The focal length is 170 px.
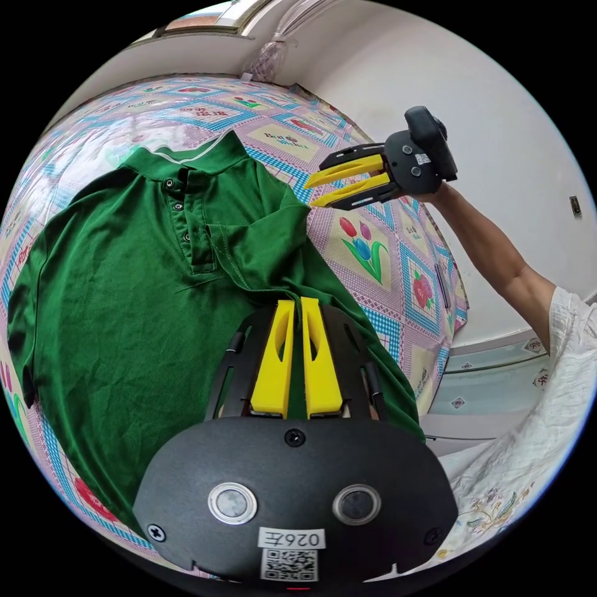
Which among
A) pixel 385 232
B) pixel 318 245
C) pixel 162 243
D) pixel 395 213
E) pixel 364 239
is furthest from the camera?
pixel 395 213

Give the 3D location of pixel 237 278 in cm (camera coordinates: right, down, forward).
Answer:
(-8.7, -3.4, 23.0)

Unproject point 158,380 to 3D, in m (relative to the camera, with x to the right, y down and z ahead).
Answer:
(-0.166, 0.090, 0.151)

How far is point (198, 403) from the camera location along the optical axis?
165 millimetres

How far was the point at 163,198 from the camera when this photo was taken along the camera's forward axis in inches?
8.08

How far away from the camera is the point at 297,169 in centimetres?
41.1

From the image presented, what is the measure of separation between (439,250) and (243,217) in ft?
3.97

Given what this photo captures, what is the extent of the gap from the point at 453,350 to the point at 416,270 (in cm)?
101.6

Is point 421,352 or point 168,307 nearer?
point 168,307

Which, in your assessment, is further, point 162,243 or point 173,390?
point 162,243

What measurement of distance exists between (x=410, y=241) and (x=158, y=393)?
2.918 feet

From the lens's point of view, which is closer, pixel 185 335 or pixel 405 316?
pixel 185 335

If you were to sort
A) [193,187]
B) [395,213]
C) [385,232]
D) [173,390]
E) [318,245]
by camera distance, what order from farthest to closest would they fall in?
[395,213] > [385,232] > [318,245] > [193,187] > [173,390]

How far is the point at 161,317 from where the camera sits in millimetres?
177

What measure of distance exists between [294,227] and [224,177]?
0.660ft

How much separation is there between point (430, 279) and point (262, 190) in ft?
2.46

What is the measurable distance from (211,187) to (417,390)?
73.2 cm

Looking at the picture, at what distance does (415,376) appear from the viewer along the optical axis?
418 millimetres

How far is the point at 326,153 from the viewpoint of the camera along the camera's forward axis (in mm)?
545

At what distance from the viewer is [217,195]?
26.4 centimetres

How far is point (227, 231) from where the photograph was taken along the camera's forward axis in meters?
0.23

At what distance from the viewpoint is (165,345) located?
17.0 centimetres

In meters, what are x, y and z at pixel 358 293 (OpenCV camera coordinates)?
(0.128, -0.021, 0.370)
